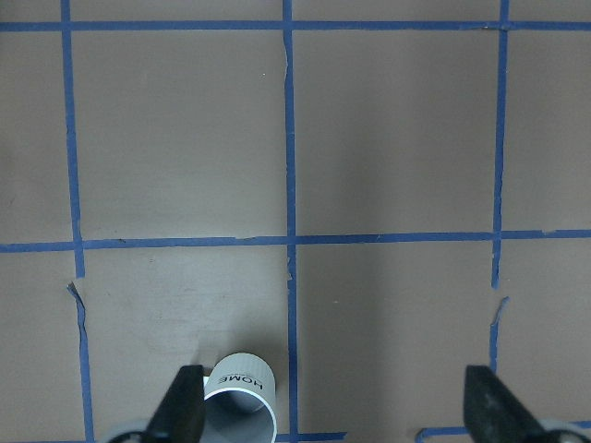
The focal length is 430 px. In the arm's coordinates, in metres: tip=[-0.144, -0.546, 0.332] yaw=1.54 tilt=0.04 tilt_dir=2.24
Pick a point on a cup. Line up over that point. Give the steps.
Cup: at (226, 401)
Spot straight below the gripper: (299, 250)
Gap right in the image ≈ -0.087 m
Gap up in the image ≈ -0.175 m
Image right, in the arm's axes = (cos(yaw), sin(yaw)) = (cos(1.54), sin(1.54)) = (0.031, 1.000)
Image up, in the arm's axes = (-sin(yaw), cos(yaw)) = (-1.000, 0.031)
Move = gap right × image right + gap up × image up = -0.087 × (0.031, 1.000) + (-0.175) × (-1.000, 0.031) = (0.172, -0.092) m
New position = tip + move = (-0.144, -0.546) + (0.172, -0.092) = (0.028, -0.638) m
Length of the move = √(0.172² + (-0.092)²) = 0.195 m
Lined up already (within 0.02 m)? 0.195 ≥ 0.02, so no
